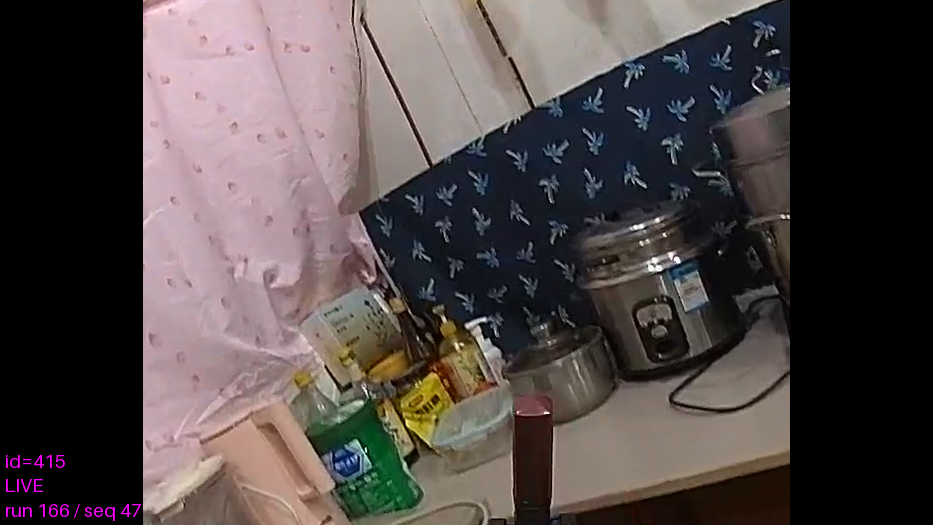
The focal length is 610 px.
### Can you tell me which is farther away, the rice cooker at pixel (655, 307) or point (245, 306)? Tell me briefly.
That's point (245, 306).

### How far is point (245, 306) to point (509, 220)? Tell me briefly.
It's about 57.0 cm.

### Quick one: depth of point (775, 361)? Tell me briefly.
82.1 cm or so.

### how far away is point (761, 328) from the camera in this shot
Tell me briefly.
97.5 cm from the camera.

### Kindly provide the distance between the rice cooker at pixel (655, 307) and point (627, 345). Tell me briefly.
approx 8.9 cm

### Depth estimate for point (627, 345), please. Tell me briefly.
Roughly 97.9 cm from the viewpoint.

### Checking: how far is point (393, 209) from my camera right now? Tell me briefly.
About 142.0 cm.

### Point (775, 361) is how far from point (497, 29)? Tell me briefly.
It's about 93.0 cm.

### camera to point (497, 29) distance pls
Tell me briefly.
Depth: 133.0 cm.

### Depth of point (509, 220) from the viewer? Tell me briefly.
About 131.6 cm.

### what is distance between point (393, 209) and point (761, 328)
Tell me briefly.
Close to 84.2 cm.

